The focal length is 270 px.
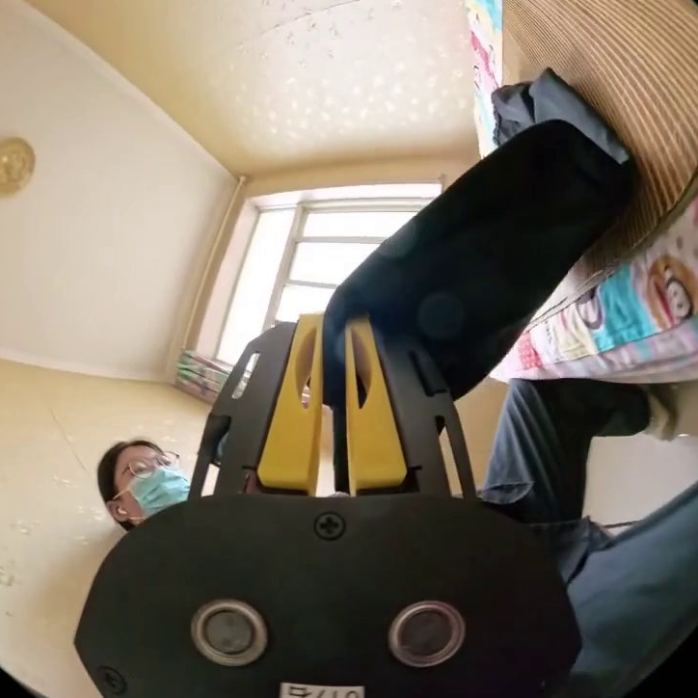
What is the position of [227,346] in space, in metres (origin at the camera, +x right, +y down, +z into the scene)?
(-1.213, -0.005, 2.517)

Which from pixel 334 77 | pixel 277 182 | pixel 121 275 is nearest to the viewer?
pixel 334 77

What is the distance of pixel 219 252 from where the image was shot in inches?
93.37

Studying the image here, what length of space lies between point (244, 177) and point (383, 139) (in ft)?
5.196

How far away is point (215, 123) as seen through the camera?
1.614 meters

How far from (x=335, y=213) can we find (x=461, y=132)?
4.237 feet

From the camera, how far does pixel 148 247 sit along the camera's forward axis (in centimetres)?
181.8

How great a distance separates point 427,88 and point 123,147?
7.681ft

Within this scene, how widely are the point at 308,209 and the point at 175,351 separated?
1.932 meters

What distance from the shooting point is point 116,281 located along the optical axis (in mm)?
1624

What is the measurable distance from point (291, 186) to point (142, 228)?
143.2 cm

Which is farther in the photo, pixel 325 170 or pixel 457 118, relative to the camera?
pixel 325 170

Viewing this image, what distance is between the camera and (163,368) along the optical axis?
2.249 m

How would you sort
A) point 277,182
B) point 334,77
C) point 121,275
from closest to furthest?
point 334,77 → point 121,275 → point 277,182

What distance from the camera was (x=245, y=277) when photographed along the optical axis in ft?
8.388

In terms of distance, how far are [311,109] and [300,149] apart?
49.7 cm

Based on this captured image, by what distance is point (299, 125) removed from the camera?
5.407 ft

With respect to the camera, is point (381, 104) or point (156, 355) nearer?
point (381, 104)

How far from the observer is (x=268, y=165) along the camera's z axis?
2183mm

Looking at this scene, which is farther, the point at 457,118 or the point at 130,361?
the point at 130,361

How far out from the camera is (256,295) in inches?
97.37

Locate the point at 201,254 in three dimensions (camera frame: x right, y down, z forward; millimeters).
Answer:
(-1491, -935, 2339)

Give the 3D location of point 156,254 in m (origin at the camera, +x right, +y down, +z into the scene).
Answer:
(-1.704, -0.807, 1.901)
